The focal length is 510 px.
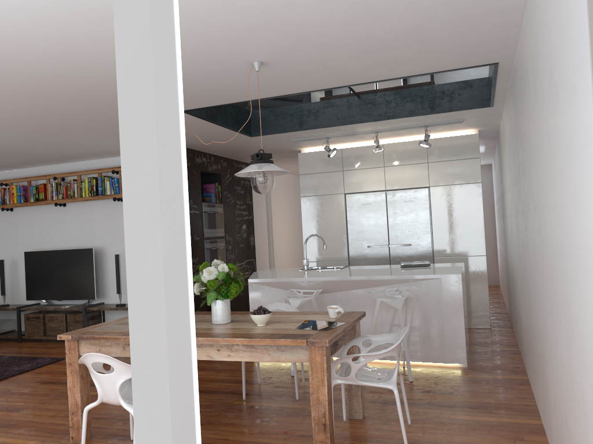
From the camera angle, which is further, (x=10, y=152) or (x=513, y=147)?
(x=10, y=152)

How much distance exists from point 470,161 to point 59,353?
18.5ft

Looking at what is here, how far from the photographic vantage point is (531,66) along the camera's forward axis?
2744 mm

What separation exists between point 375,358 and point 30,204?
619 cm

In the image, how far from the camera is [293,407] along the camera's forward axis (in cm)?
392

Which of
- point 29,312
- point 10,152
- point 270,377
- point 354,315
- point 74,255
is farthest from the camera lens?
point 29,312

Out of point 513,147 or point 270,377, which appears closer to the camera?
point 513,147

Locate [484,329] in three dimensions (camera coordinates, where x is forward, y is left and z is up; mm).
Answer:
(6332, -2324, -1332)

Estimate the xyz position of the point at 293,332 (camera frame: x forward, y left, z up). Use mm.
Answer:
(3079, 16, -665)

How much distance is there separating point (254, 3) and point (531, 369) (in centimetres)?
328

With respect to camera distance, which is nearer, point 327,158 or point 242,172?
point 242,172

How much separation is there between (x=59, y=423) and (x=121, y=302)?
10.8ft

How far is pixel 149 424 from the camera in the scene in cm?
101

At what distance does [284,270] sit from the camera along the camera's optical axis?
5.83m

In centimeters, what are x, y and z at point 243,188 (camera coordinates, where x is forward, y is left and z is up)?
(817, 84, 53)

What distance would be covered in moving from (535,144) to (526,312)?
1826 mm

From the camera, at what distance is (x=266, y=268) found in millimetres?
9088

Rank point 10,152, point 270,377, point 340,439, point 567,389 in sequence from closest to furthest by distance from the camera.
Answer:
point 567,389 < point 340,439 < point 270,377 < point 10,152

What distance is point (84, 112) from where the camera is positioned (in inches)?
180

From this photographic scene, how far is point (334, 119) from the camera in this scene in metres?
5.77

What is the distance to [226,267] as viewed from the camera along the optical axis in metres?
3.53

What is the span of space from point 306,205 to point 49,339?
13.0ft

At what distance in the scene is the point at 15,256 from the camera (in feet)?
25.2
